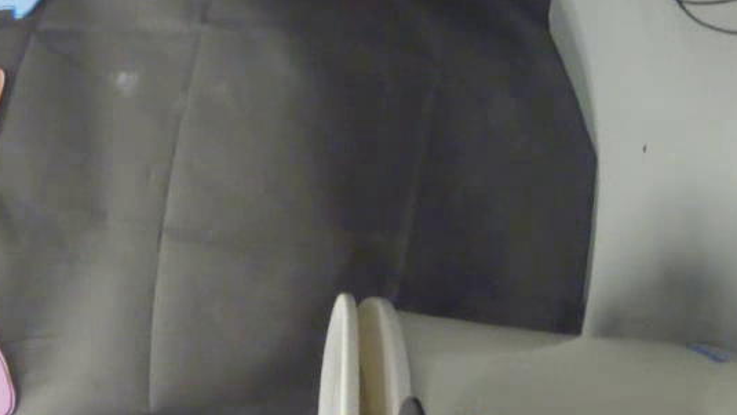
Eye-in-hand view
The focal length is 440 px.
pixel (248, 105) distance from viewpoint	21.3in
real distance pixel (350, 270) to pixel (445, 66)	13.4in
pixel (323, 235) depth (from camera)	21.5in
